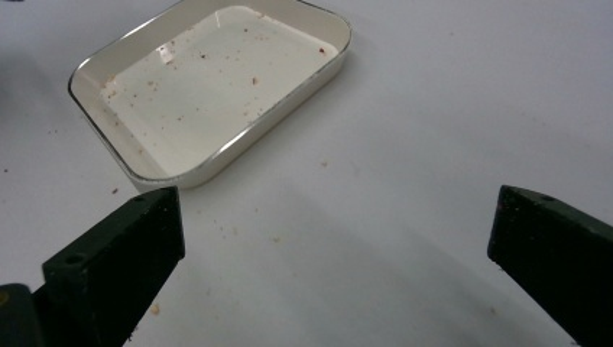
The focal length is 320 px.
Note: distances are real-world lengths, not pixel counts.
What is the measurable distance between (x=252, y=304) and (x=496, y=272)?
0.095 meters

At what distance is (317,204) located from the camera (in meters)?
0.146

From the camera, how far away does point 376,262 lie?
126 mm

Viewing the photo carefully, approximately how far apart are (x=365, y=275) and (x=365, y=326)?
0.060ft

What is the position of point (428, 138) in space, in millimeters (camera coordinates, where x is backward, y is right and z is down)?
(-155, 61, -17)

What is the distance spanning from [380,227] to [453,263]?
1.20 inches

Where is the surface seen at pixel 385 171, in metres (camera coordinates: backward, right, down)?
(-0.149, 0.038, -0.001)

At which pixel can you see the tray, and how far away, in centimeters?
(210, 93), 19.8 centimeters

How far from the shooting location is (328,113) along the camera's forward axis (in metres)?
0.176

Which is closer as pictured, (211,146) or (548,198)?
(548,198)

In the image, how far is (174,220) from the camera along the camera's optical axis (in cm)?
8.4

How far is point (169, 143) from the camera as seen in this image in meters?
0.180

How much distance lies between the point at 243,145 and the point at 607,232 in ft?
0.449

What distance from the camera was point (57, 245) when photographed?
0.158 metres

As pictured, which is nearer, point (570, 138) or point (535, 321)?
point (535, 321)

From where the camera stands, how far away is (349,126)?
0.168m

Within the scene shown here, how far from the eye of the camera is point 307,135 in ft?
0.557
